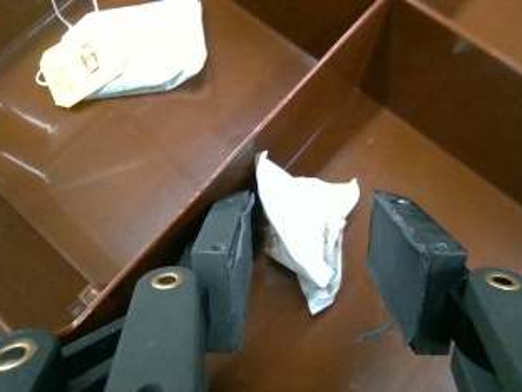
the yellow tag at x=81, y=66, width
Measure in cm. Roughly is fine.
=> 3 centimeters
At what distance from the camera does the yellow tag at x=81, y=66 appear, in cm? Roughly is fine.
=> The camera is 14 centimeters from the yellow tag at x=81, y=66.
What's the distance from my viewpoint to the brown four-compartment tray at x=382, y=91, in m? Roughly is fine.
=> The brown four-compartment tray at x=382, y=91 sits about 0.14 meters away.
